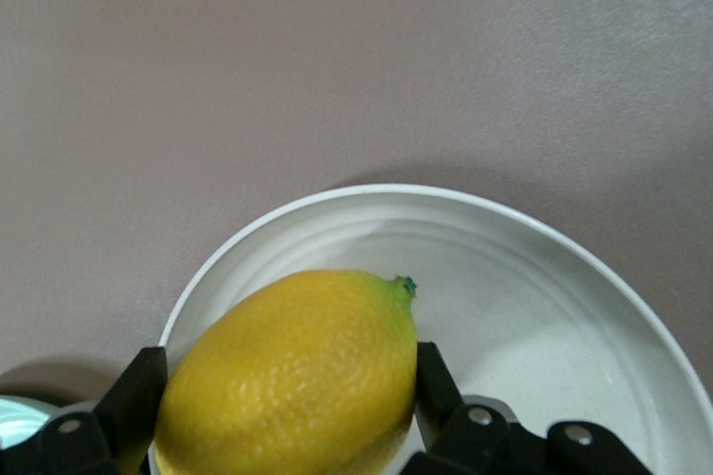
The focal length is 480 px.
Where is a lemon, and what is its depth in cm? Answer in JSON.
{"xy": [289, 371], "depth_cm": 11.9}
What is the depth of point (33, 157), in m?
0.227
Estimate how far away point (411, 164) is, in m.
0.177
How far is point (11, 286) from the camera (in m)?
0.233
